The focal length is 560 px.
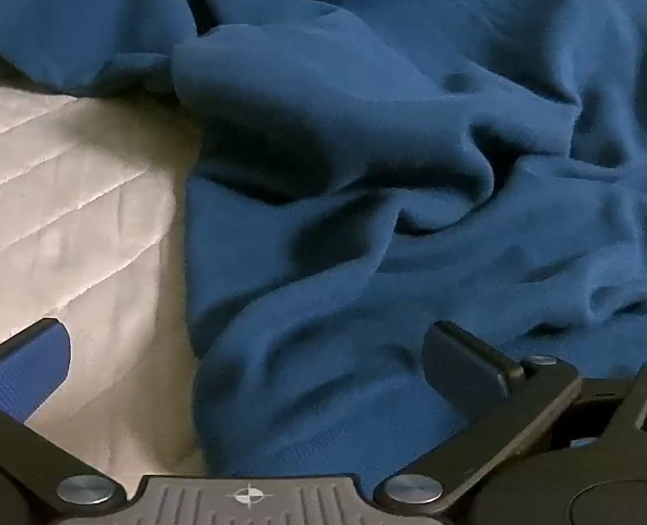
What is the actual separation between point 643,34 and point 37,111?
471 mm

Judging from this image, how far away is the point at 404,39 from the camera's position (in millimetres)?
402

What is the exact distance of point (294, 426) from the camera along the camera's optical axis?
0.18m

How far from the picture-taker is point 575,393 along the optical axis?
0.09 m

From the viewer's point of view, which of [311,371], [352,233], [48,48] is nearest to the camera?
[311,371]

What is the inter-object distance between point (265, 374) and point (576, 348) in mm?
149

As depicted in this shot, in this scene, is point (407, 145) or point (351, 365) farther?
point (407, 145)

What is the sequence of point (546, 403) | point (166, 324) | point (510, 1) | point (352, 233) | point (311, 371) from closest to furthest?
point (546, 403)
point (311, 371)
point (166, 324)
point (352, 233)
point (510, 1)

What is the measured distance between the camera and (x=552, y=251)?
0.28 meters

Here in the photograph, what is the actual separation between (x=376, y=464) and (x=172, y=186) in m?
0.17

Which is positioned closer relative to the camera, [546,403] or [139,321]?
[546,403]

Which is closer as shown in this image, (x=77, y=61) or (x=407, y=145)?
(x=407, y=145)

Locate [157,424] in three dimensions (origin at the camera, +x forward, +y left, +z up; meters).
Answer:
(0.196, 0.060, -0.062)

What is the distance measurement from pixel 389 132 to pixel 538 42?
219mm

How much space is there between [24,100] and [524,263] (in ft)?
1.00

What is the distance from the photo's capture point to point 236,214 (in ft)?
0.83

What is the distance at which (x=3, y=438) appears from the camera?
6.8 cm

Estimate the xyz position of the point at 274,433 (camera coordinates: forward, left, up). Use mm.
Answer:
(184, 15, -59)

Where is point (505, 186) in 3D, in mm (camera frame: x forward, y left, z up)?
(294, -102, 40)

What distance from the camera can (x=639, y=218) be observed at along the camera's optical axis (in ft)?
1.04

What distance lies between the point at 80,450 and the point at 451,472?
15.8 cm

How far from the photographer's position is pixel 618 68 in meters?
0.38

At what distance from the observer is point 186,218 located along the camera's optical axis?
9.87 inches
